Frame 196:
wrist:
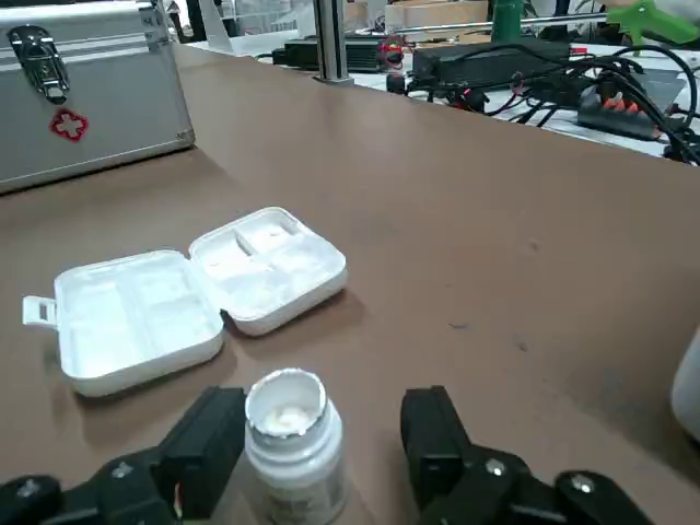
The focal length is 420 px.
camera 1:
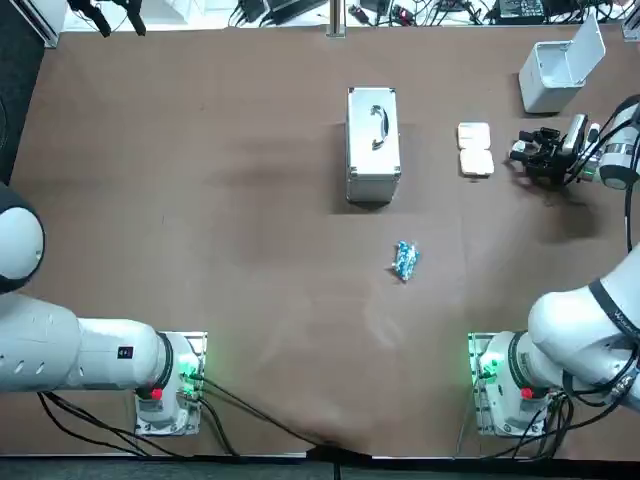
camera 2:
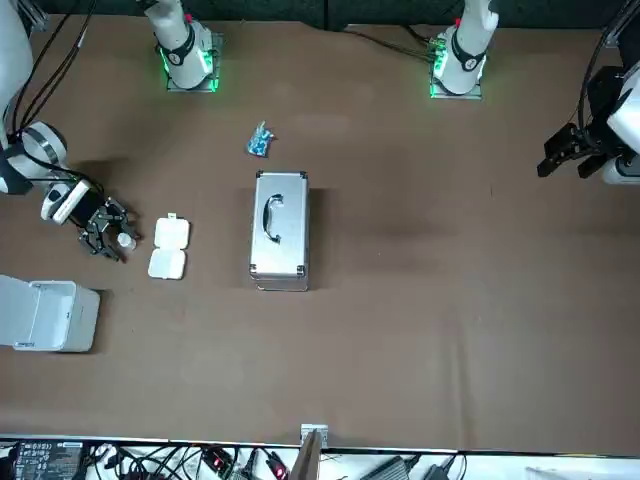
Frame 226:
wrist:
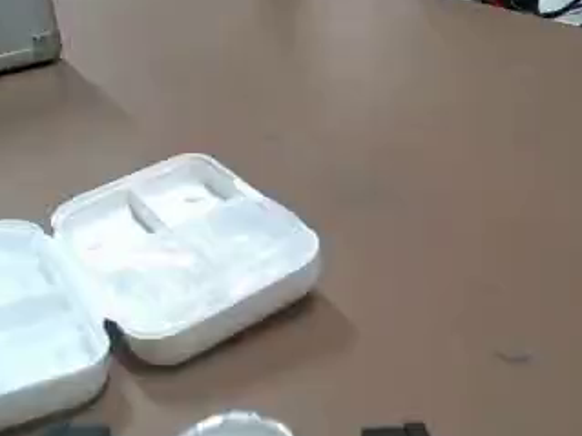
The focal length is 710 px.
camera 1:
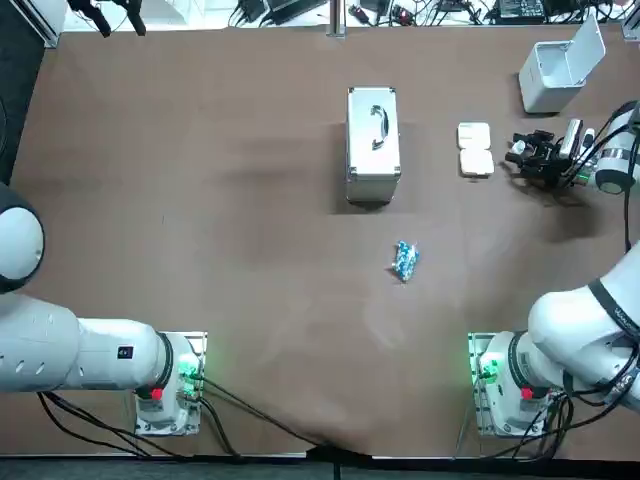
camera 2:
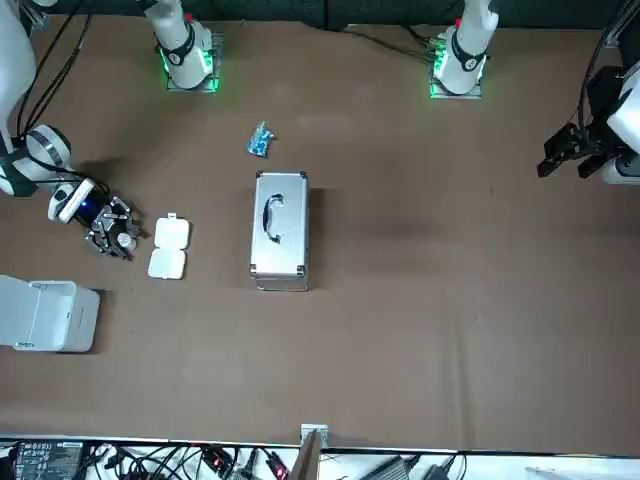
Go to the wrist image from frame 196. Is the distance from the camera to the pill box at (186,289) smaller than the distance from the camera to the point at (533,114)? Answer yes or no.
Yes

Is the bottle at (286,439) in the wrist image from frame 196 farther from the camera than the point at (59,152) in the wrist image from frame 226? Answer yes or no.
No

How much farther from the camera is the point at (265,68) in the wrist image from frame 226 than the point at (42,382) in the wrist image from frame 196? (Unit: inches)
10.8 inches

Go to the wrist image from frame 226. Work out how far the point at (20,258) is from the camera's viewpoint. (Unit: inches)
Approx. 10.4 inches

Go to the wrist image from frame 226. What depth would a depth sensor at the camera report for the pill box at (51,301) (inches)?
Approx. 9.5 inches

